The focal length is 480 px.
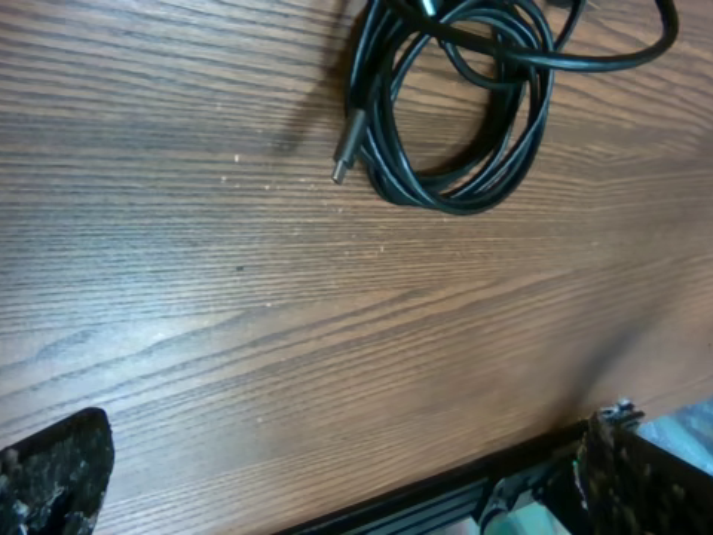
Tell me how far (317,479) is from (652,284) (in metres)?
0.347

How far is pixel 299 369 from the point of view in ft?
0.934

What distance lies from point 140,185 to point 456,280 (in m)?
0.197

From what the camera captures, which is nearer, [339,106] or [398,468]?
[339,106]

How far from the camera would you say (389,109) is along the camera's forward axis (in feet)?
0.648

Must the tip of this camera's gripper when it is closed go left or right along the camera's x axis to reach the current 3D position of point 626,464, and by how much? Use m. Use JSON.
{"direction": "right", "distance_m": 0.047}

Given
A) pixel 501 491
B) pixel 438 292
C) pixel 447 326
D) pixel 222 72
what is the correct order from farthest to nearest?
1. pixel 501 491
2. pixel 447 326
3. pixel 438 292
4. pixel 222 72

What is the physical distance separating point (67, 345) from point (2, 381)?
1.17 inches

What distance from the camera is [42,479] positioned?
0.074 metres

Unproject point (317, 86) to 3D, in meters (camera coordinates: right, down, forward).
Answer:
(-0.017, -0.077, 0.205)

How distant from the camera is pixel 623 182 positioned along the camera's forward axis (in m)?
0.345

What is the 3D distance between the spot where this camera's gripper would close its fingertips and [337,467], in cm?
28.2

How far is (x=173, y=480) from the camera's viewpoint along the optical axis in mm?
282

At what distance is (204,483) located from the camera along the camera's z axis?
295 mm

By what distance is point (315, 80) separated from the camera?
20.4 centimetres

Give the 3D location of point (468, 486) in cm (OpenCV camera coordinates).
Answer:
(10.1, 19.7, 43.3)

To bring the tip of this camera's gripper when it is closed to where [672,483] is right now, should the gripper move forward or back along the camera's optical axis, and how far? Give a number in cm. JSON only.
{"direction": "back", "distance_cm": 2.5}

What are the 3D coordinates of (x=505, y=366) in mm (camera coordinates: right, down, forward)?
(122, 81, 394)

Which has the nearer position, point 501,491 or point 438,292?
point 438,292

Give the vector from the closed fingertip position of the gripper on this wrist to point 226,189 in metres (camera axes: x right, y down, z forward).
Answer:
(-0.055, -0.068, 0.114)

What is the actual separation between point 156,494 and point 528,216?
0.936 feet

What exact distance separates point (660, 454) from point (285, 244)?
186 millimetres

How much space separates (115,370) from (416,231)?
0.171m

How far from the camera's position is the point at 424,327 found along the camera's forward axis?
0.320 m

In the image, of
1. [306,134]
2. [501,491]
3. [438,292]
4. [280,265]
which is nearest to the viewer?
[306,134]

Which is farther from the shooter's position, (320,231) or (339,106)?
(320,231)

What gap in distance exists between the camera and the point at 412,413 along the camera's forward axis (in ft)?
1.195
